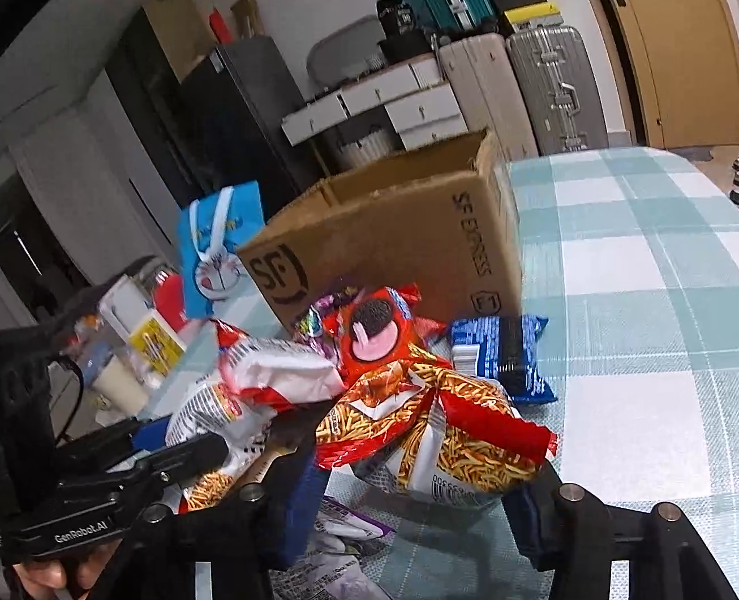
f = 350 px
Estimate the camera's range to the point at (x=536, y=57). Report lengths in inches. Around 44.6 in
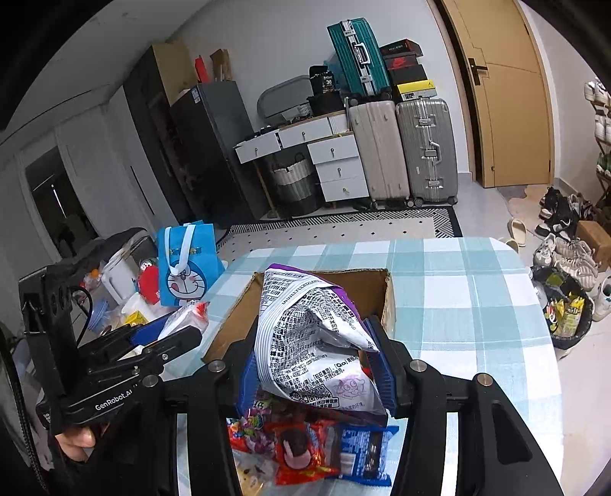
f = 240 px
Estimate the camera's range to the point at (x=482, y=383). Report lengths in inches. Around 2.3 in
